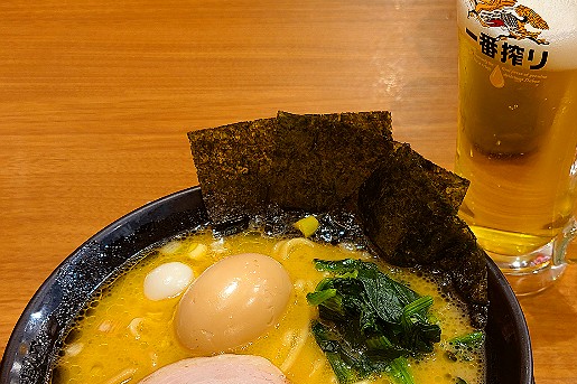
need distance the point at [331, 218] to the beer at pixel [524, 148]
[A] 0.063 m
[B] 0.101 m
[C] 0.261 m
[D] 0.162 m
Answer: B
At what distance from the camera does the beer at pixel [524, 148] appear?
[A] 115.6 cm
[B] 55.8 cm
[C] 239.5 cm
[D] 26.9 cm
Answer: B
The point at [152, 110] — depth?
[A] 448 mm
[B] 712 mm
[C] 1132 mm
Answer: B
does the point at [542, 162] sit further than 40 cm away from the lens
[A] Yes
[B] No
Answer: A
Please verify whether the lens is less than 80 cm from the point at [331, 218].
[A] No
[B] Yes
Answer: B
